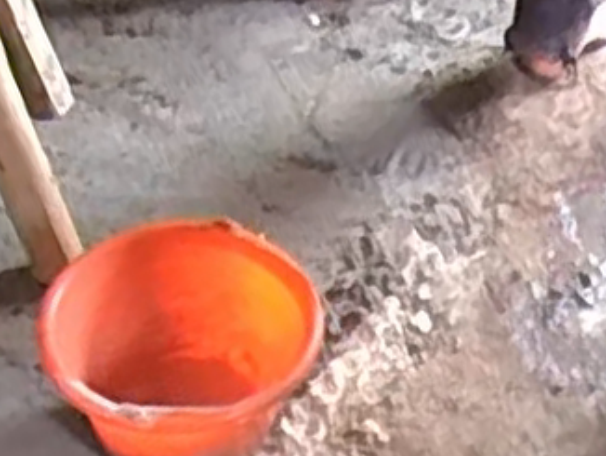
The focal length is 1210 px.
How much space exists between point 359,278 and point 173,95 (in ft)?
1.329

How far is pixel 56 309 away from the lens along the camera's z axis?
3.850ft

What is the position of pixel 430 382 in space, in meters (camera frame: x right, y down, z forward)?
(0.137, 0.166, 1.297)

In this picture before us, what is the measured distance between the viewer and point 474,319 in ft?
4.489

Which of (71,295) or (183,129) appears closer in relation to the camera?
(71,295)

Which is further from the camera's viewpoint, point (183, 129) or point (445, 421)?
point (183, 129)

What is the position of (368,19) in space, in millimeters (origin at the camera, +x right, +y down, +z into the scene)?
(98, -310, 1785)

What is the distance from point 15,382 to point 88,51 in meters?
0.617

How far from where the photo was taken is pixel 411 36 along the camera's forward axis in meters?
1.752

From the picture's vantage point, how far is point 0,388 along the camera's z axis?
1.266 m

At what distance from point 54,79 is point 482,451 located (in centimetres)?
60.2

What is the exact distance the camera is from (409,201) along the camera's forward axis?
1504mm

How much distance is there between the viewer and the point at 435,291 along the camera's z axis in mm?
1390

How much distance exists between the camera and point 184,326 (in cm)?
127.6

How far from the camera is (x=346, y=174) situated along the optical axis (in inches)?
60.74

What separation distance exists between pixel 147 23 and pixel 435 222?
570 millimetres

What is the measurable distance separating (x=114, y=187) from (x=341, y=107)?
333mm

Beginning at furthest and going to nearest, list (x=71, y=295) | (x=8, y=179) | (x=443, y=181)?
1. (x=443, y=181)
2. (x=8, y=179)
3. (x=71, y=295)

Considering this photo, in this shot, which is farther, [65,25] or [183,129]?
[65,25]

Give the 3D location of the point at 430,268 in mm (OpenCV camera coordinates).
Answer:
(150, 48, 1413)

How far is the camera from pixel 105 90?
1639mm

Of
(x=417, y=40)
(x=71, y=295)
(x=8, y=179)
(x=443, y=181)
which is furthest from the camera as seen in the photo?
(x=417, y=40)

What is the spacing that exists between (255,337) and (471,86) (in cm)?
60.6
